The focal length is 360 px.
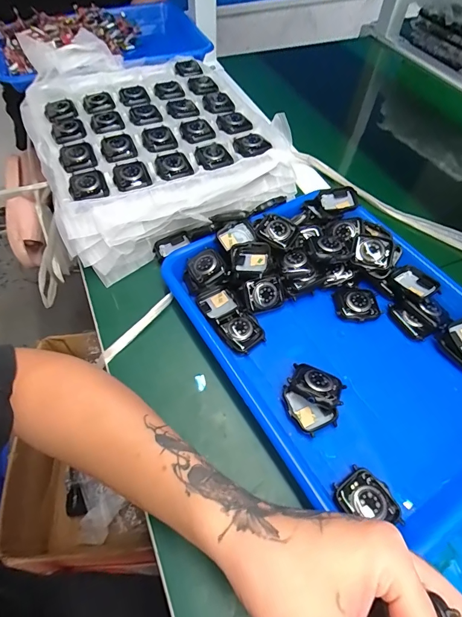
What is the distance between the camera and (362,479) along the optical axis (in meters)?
0.280

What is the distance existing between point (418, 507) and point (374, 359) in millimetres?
128

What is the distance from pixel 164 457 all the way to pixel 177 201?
0.266 meters

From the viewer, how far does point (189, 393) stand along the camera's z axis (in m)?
0.335

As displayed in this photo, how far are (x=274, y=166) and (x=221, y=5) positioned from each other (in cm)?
98.1

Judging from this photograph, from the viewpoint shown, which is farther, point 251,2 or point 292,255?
point 251,2

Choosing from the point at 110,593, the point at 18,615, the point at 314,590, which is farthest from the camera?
the point at 110,593

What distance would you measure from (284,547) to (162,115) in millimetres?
477

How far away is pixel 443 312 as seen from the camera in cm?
35.8

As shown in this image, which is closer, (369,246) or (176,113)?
(369,246)

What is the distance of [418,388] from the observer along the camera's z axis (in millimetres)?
338

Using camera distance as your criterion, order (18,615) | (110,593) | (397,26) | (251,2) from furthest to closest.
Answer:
(251,2) → (397,26) → (110,593) → (18,615)

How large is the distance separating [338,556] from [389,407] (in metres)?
0.187

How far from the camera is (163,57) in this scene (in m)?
0.557

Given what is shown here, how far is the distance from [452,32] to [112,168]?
703 millimetres

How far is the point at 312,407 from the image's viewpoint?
1.040ft

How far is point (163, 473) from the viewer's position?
22.2 cm

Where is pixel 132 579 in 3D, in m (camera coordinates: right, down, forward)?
(-0.119, 0.329, 0.437)

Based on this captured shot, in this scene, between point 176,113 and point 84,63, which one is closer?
point 176,113

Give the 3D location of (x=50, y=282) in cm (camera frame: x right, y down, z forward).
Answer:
(-35.4, -5.0, 70.9)

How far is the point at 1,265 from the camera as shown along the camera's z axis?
4.502 ft

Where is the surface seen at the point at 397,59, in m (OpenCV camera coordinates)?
(0.368, -0.551, 0.798)

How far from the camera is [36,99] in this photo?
50.8cm
